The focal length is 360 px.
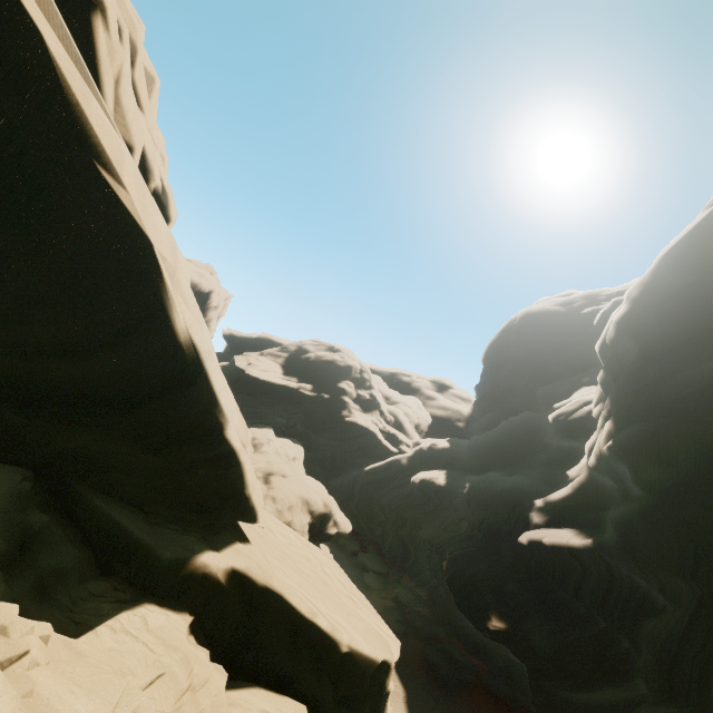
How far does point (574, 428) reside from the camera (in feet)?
112

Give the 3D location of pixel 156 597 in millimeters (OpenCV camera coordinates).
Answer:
(-3532, 4260, 6297)

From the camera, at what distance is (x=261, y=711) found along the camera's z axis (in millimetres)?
5855

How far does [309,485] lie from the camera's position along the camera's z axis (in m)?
36.8

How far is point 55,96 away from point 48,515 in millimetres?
6690

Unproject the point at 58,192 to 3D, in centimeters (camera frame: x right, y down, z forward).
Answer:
(-373, -206, 446)

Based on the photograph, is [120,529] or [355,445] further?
[355,445]

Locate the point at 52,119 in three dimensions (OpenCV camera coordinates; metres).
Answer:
(-3.59, -2.80, 4.21)

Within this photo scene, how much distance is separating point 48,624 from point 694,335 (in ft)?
87.2

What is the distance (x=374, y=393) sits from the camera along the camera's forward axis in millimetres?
63875

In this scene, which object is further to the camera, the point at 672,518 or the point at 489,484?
the point at 489,484

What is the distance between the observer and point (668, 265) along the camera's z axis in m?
20.1

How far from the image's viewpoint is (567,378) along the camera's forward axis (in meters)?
51.7

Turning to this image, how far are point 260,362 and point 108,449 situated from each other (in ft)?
150

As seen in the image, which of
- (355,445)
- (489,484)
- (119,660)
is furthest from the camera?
(355,445)

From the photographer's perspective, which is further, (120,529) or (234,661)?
(234,661)

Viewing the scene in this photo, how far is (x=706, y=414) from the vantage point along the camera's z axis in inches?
635

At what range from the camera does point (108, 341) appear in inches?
208

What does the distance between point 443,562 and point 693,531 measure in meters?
21.2

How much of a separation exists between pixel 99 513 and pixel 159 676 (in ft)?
10.7

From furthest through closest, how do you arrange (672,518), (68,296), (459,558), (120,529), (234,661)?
(459,558) → (672,518) → (234,661) → (120,529) → (68,296)

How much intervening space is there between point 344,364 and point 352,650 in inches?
2026

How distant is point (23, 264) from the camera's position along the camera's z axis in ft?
15.1
